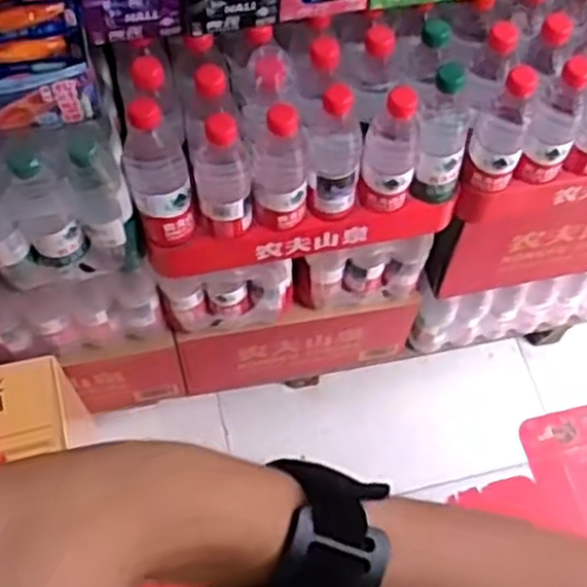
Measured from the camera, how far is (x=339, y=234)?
3.394 ft

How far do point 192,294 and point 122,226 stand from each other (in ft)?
0.764

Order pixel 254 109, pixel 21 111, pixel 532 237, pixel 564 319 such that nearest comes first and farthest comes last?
pixel 21 111 < pixel 254 109 < pixel 532 237 < pixel 564 319

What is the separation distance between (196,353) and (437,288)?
396mm

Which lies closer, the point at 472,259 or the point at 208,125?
the point at 208,125

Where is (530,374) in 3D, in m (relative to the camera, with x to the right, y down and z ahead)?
(0.466, 0.159, 1.575)

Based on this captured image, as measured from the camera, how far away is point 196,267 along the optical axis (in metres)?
1.020

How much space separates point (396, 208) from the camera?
1011 millimetres

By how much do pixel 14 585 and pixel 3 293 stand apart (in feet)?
2.918

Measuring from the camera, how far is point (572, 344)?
1.592 metres

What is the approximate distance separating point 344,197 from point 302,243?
0.092 metres

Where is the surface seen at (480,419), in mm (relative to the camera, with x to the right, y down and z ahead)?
(362, 244, 1554)

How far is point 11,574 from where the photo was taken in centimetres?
21.9

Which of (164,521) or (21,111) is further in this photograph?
(21,111)

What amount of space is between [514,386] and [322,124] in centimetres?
85.5

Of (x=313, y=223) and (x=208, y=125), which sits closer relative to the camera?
(x=208, y=125)

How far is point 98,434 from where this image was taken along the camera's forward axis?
1.494 m

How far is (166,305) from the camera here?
118.2 cm

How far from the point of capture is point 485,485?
4.805 feet

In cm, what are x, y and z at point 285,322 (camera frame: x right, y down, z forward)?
(-1.2, 4.5, 125.8)

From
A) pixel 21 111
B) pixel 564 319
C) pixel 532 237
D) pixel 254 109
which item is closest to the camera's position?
pixel 21 111

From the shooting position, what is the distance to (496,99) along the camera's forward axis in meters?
0.919

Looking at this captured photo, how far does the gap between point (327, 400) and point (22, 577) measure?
134.3 cm
